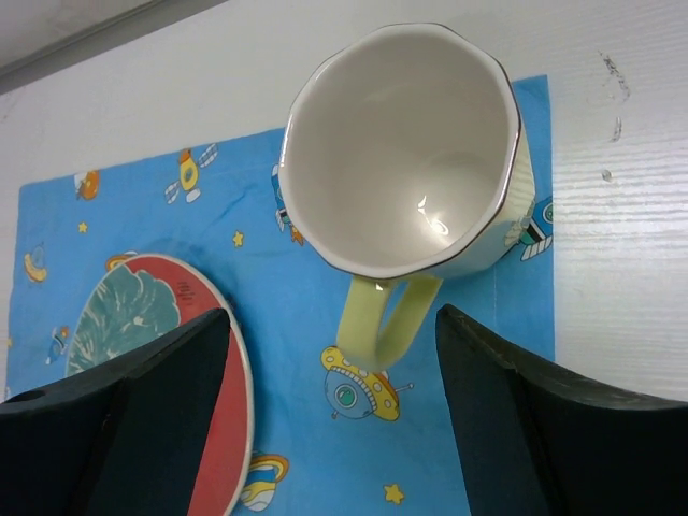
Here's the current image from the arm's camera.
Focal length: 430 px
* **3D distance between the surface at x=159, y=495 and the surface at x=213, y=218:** 249 mm
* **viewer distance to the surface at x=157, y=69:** 374 mm
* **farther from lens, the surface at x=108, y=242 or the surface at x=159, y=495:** The surface at x=108, y=242
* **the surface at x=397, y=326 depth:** 186 mm
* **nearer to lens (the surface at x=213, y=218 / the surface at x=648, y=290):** The surface at x=648, y=290
